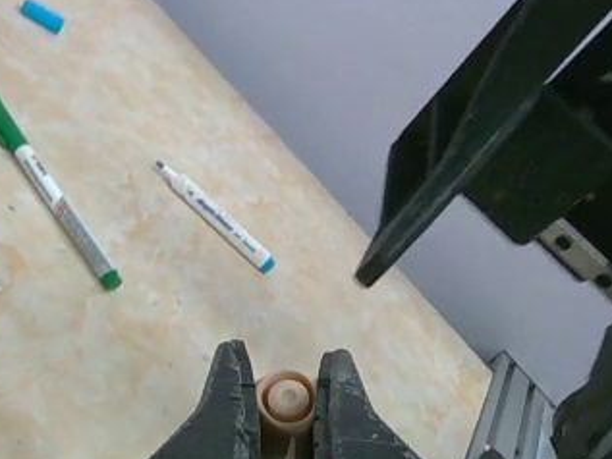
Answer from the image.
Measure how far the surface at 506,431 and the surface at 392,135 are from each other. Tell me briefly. About 315 mm, straight-line.
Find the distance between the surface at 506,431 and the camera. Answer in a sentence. I'd estimate 657 mm.
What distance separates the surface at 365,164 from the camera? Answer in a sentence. It's 802 mm away.
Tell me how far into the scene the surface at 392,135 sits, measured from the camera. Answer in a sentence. It's about 788 mm away.
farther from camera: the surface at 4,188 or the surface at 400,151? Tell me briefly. The surface at 4,188.
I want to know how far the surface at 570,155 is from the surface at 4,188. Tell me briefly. Estimated: 295 mm.
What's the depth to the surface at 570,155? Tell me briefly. Somewhere near 250 mm.
